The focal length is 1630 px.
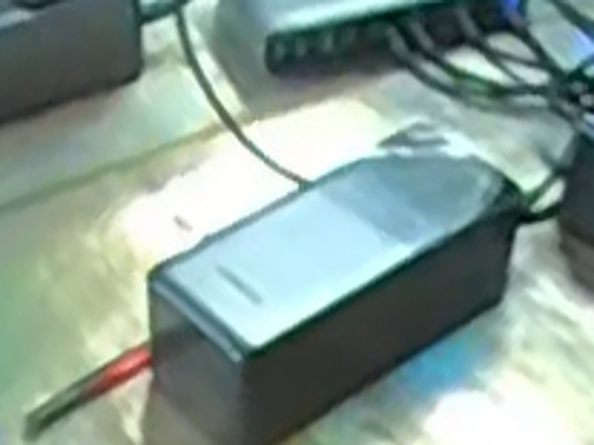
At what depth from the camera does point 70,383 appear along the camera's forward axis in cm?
54.8

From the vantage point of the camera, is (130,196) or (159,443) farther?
(130,196)

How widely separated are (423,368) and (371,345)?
2.7 centimetres

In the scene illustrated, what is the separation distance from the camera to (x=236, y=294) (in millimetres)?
520

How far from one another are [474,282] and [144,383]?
0.119 m

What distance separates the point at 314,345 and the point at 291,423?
0.031m

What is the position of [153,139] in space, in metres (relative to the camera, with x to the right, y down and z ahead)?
(-0.060, -0.035, 0.678)

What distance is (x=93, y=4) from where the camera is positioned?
2.234 ft

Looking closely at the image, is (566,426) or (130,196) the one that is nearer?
(566,426)

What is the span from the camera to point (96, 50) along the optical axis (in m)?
0.697

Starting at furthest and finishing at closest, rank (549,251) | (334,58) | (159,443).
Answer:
(334,58) > (549,251) > (159,443)

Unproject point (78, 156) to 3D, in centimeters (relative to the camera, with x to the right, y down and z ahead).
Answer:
(-8.9, -2.7, 66.6)

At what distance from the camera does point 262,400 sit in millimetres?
526

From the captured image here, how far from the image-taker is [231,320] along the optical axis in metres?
0.511

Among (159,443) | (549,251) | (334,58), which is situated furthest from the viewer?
(334,58)

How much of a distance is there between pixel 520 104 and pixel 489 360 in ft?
0.447

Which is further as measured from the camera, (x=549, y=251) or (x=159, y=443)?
(x=549, y=251)

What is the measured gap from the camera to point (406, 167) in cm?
56.7

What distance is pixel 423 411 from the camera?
0.554 metres

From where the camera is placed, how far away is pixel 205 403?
54.3 centimetres

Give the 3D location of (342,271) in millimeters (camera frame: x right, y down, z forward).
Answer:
(14, 16, 529)

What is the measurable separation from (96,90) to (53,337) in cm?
17.6

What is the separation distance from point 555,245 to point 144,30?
0.208m
